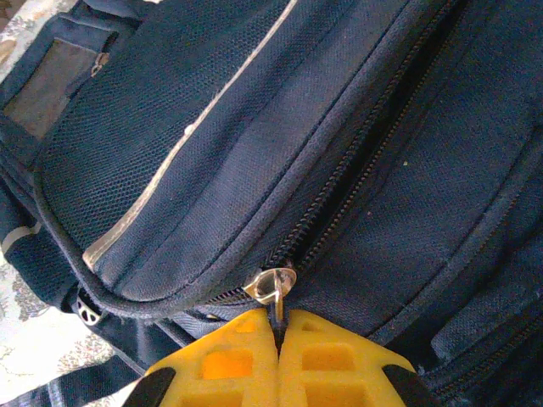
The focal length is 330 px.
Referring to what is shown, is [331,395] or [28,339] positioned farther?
[28,339]

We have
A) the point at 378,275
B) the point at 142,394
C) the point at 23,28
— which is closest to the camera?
the point at 142,394

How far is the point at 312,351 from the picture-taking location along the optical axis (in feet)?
0.230

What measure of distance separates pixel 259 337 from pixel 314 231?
0.149 feet

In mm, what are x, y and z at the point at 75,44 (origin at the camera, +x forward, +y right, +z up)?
(260, -158, 126)

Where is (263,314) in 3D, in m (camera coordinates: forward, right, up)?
(0.087, -0.003, -0.029)

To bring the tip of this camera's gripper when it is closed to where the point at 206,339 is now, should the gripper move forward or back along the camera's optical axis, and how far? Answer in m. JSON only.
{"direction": "back", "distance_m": 0.019}

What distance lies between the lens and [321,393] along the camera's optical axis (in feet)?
0.189

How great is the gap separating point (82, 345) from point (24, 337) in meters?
0.061

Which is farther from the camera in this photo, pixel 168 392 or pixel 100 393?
pixel 100 393

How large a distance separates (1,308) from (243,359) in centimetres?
31.2

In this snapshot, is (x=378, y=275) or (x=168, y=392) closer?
(x=168, y=392)

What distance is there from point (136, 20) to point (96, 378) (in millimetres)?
252

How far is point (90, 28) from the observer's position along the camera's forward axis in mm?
252

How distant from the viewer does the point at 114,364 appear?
0.224 metres

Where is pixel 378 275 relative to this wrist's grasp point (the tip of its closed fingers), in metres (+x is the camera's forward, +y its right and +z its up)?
(0.028, 0.037, 0.009)

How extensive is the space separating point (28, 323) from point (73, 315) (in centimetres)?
4.7

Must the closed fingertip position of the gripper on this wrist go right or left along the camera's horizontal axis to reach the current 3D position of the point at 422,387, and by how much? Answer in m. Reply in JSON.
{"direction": "right", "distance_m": 0.024}

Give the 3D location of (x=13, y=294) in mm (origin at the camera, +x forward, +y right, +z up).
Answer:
(280, -224, -78)

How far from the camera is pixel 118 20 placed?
0.793ft

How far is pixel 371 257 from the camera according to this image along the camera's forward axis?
0.399 feet

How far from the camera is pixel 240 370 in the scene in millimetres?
72

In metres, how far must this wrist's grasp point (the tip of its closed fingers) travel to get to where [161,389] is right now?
0.042

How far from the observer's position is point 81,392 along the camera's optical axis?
222mm

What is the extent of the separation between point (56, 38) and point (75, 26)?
0.086 ft

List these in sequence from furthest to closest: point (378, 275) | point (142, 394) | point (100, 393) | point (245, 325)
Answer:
point (100, 393), point (378, 275), point (245, 325), point (142, 394)

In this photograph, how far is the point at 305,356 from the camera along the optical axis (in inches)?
2.69
